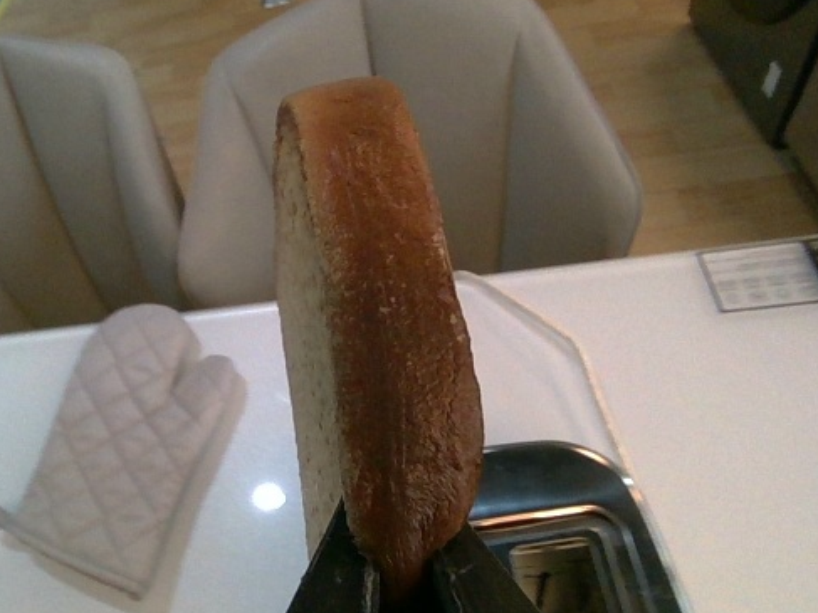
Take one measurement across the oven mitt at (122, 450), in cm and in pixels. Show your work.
Actual span ≈ 24.8 cm
Opposite edges: (61, 561), (191, 326)
Span in pixels = √((191 − 61)² + (561 − 326)²) = 269 px
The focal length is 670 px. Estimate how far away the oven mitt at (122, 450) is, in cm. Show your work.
Depth = focal length × actual span ÷ span in pixels = 670 × 24.8 ÷ 269 = 61.8 cm
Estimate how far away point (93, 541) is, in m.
0.532
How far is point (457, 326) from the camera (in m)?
0.085
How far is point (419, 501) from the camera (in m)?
0.081
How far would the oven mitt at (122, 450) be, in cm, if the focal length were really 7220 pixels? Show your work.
Depth = focal length × actual span ÷ span in pixels = 7220 × 24.8 ÷ 269 = 665.6 cm
